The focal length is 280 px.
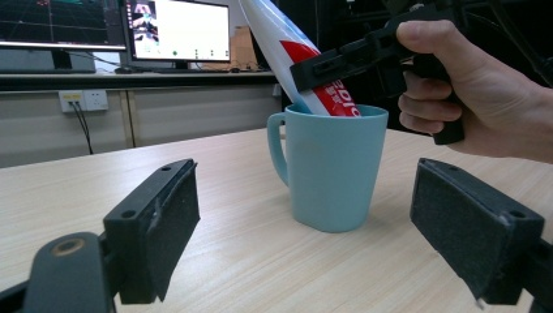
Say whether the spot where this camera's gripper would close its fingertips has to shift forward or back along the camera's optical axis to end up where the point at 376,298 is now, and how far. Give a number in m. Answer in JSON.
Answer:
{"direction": "forward", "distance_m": 0.061}

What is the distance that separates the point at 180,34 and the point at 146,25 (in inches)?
7.25

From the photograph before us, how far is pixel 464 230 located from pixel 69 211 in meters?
0.321

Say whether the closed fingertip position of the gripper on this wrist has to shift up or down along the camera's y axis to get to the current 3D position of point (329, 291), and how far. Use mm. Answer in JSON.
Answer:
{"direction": "down", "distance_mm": 78}

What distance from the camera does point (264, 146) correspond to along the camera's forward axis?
0.503 m

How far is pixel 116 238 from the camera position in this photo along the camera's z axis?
0.063 meters

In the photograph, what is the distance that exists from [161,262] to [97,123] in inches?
56.33

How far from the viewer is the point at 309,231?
245 millimetres

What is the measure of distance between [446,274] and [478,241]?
15.6 cm

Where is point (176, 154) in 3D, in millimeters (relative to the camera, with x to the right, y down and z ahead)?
(-160, -4, 453)

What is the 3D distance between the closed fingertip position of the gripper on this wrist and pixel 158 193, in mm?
57

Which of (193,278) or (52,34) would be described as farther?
(52,34)

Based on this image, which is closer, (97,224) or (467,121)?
(467,121)

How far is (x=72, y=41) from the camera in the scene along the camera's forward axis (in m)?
1.409

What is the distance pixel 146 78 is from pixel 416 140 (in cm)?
98.2

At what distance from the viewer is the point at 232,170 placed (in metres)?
0.387

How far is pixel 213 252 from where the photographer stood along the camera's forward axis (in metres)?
0.216

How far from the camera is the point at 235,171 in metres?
0.384

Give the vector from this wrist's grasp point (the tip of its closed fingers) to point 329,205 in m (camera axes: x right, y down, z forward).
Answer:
(0.034, 0.033, 0.120)

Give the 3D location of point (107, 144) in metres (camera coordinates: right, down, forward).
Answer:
(-0.787, -0.059, 1.310)

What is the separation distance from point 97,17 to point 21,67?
52.8 centimetres

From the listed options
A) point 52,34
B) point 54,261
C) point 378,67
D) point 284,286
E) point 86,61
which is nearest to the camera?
point 54,261

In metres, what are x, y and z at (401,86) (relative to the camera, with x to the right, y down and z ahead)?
(0.096, -0.054, 0.218)

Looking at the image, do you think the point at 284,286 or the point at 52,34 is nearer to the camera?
the point at 284,286

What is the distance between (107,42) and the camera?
149.3 cm

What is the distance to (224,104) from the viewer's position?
1661 mm

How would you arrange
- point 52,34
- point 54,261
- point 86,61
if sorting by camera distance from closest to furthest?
1. point 54,261
2. point 52,34
3. point 86,61
